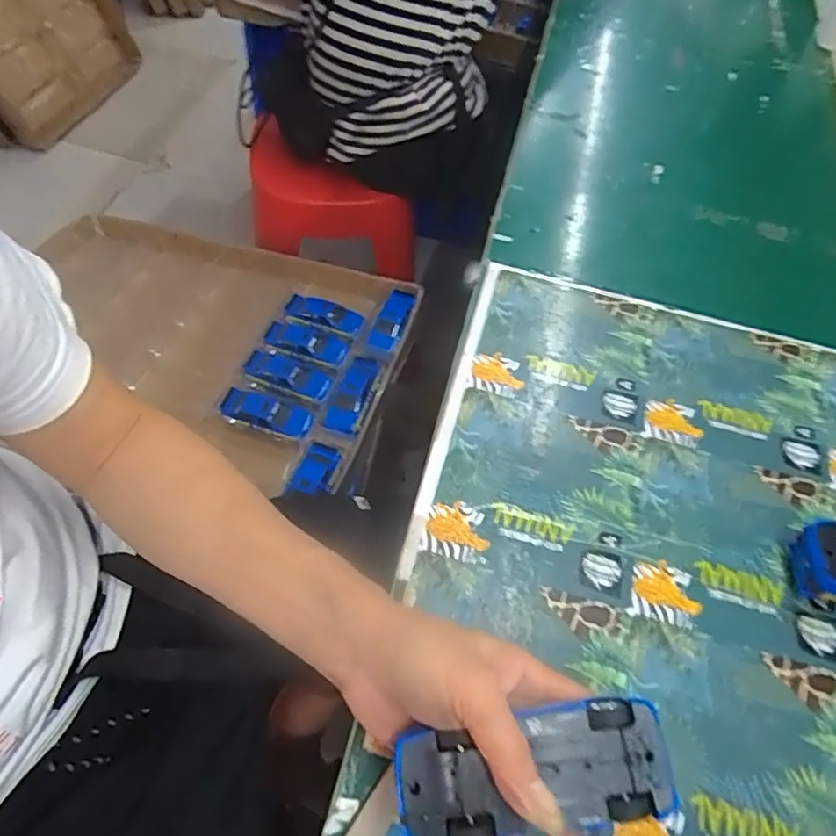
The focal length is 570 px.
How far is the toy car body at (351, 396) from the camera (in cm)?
82.8
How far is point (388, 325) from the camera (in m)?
0.894
